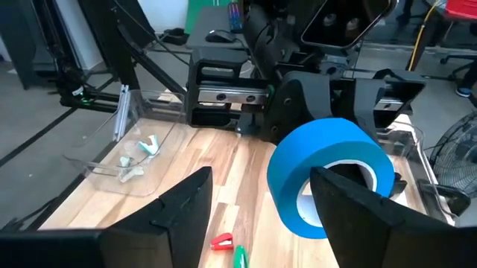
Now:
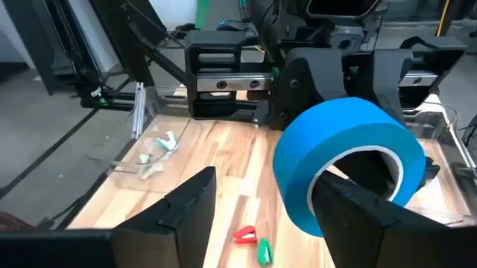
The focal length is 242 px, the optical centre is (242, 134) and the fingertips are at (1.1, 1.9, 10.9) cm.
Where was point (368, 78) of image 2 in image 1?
[350, 101]
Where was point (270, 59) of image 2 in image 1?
[262, 76]
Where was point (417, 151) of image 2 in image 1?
[388, 167]
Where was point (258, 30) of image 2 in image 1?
[251, 46]
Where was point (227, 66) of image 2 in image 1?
[226, 80]
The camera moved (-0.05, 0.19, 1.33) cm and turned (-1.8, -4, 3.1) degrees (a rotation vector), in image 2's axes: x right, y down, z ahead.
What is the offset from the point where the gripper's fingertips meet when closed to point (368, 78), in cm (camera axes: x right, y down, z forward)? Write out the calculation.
In image 1: (350, 101)
Lens distortion: small
With the camera's turn undone = (350, 101) rotated by (1.8, 4, -3.1) degrees = (369, 85)
Disparity in y = 85 − 78 = 7 px, too small to triangulate
Depth ≈ 14.0 cm
Right of the camera = (x − centre x) × depth ÷ focal length = (368 − 242) × 14.0 ÷ 242 = 7.3 cm
Down from the camera = (y − centre y) × depth ÷ focal length = (78 − 134) × 14.0 ÷ 242 = -3.2 cm
Offset = (right, down, depth) − fingertips = (7.3, -3.2, 14.0) − (1.1, 1.9, 10.9) = (6.2, -5.1, 3.1) cm
Would the fingertips close on that exact spot? no
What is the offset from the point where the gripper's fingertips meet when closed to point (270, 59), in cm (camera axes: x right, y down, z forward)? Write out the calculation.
In image 1: (262, 76)
Lens distortion: small
With the camera's turn undone = (262, 76) rotated by (1.8, 4, -3.1) degrees = (276, 66)
Disparity in y = 66 − 59 = 7 px, too small to triangulate
Depth ≈ 16.6 cm
Right of the camera = (x − centre x) × depth ÷ focal length = (270 − 242) × 16.6 ÷ 242 = 1.9 cm
Down from the camera = (y − centre y) × depth ÷ focal length = (59 − 134) × 16.6 ÷ 242 = -5.1 cm
Offset = (right, down, depth) − fingertips = (1.9, -5.1, 16.6) − (1.1, 1.9, 10.9) = (0.8, -7.0, 5.7) cm
Would the fingertips close on that exact spot? no
